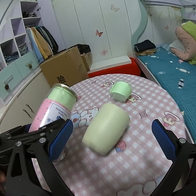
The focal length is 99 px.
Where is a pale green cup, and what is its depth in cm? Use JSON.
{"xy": [107, 129], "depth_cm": 18.4}
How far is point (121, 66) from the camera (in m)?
1.348
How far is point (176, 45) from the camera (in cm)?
109.8
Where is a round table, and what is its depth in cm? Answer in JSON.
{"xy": [143, 164], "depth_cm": 16.0}
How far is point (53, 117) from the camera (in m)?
0.142
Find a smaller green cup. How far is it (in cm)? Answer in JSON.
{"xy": [121, 92], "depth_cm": 29.5}
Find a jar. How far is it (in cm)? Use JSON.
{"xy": [55, 106], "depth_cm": 15.1}
